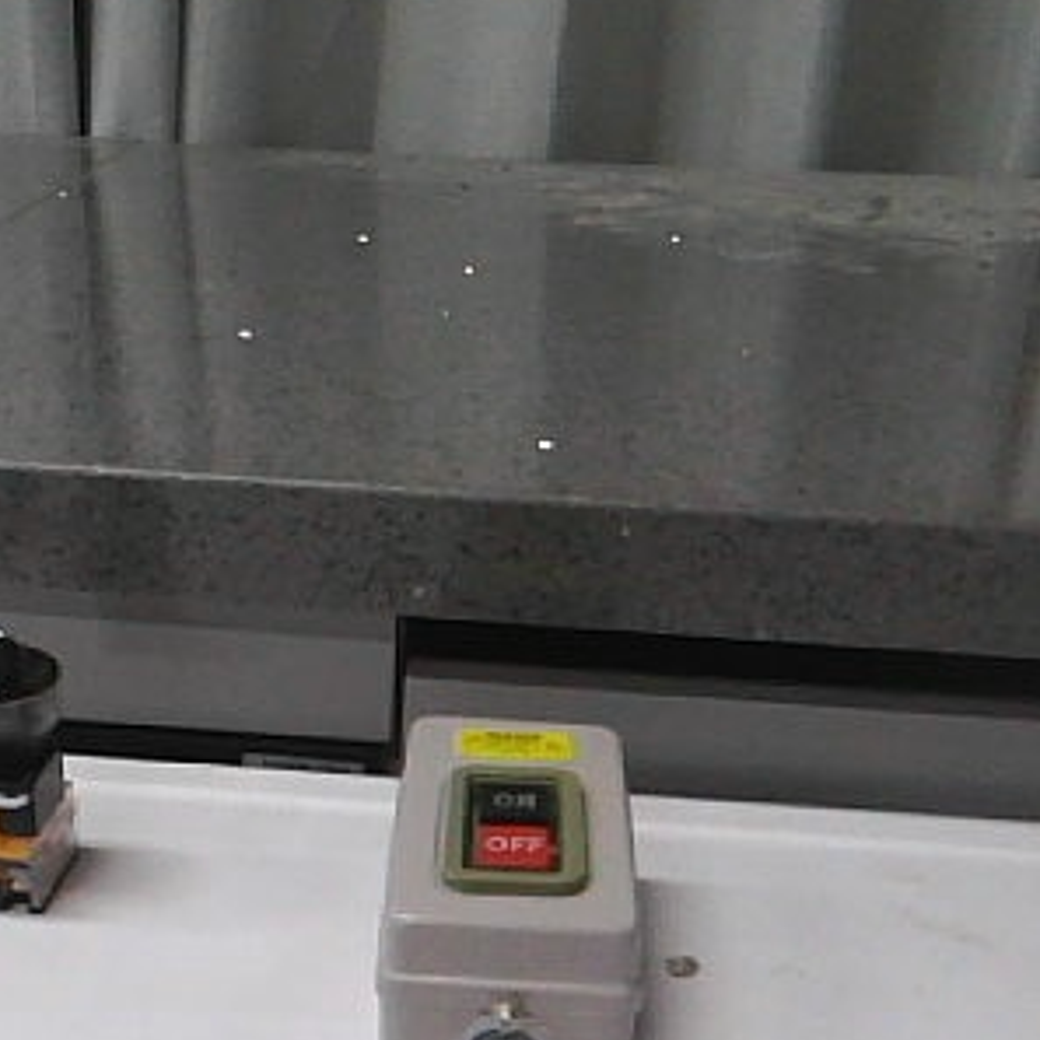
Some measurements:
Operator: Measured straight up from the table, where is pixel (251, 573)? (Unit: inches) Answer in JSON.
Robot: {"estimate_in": 2.6}
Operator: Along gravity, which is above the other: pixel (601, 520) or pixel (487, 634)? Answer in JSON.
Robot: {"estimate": "pixel (601, 520)"}
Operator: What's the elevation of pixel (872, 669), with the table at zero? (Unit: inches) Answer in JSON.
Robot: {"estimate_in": 1.7}
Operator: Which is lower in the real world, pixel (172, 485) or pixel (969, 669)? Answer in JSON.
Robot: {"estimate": "pixel (969, 669)"}
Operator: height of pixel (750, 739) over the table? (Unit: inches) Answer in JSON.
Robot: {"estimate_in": 0.8}
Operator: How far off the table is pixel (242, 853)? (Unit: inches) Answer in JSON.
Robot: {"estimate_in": 0.0}
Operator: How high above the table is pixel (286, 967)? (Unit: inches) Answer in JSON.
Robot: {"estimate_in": 0.0}
